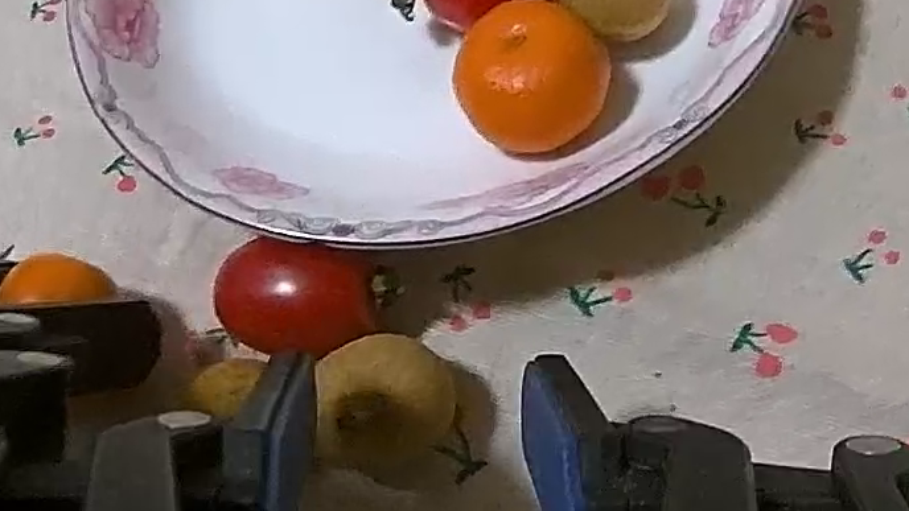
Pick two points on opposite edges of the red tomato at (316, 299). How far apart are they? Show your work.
True span ≈ 3.5 cm
Edge pixels: (212, 294), (375, 302)
Span in pixels = √((375 − 212)² + (302 − 294)²) = 163 px
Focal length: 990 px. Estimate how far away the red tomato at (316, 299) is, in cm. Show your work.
Distance from the camera = focal length × true span ÷ span in pixels = 990 × 3.5 ÷ 163 = 21.3 cm
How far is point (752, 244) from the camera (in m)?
0.204
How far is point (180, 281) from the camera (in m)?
0.232
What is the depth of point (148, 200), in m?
0.244
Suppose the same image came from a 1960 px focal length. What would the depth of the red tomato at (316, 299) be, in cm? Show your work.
Distance from the camera = focal length × true span ÷ span in pixels = 1960 × 3.5 ÷ 163 = 42.1 cm
